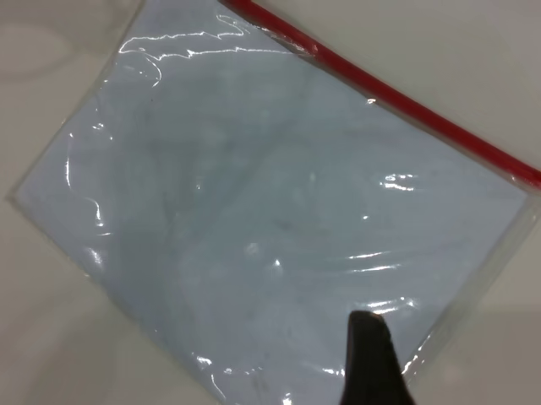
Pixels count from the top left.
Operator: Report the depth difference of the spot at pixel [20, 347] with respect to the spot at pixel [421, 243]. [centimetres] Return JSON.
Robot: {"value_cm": 5.2}
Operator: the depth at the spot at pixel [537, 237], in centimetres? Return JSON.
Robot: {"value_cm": 30.3}
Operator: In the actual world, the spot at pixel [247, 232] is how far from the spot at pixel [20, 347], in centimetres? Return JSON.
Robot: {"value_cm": 18.4}
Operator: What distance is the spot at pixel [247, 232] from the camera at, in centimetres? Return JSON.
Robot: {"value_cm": 34.6}
